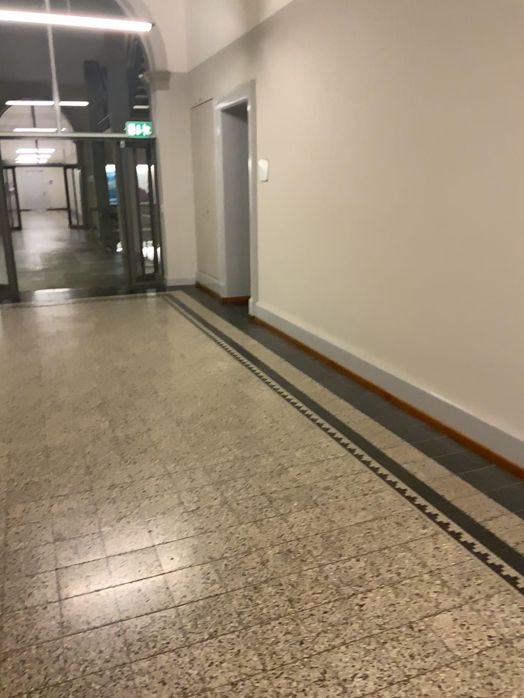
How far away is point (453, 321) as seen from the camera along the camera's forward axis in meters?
3.49

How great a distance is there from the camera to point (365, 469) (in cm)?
310

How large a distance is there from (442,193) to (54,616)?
2961mm

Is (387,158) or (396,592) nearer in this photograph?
(396,592)

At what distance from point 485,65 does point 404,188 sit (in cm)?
94

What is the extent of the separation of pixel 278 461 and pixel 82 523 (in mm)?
1095

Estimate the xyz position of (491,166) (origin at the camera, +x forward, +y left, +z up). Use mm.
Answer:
(3057, -1217, 925)

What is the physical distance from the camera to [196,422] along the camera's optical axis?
373 cm

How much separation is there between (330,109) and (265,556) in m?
3.61

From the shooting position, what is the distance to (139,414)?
386cm

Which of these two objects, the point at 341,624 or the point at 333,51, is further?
the point at 333,51

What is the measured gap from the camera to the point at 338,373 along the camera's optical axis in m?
4.63

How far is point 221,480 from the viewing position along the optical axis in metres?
3.02

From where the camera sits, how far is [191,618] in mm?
2057

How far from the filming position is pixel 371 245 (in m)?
4.28

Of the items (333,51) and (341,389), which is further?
(333,51)

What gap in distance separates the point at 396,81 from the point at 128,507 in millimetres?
3102

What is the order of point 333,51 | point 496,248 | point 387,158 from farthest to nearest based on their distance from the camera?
1. point 333,51
2. point 387,158
3. point 496,248

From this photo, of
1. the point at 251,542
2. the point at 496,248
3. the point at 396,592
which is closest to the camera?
the point at 396,592

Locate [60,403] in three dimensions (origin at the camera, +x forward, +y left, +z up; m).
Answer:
(4.05, 1.41, -0.44)

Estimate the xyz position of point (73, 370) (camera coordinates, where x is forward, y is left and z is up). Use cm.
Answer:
(472, 152, -24)

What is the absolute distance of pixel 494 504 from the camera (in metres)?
2.73

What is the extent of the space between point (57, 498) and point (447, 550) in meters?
1.83
